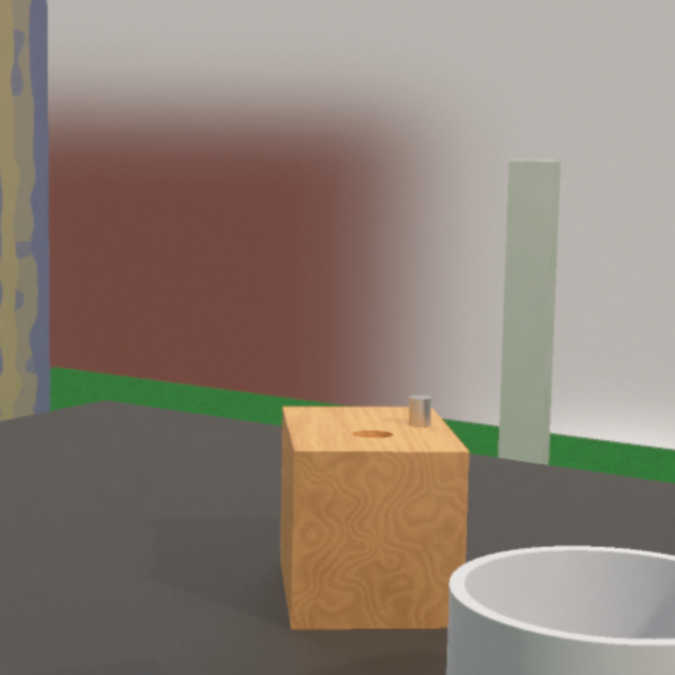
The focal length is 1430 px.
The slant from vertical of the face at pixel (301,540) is 0°.
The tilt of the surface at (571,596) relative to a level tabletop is 90°.
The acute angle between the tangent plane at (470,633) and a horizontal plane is 90°.
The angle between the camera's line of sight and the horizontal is 7°.
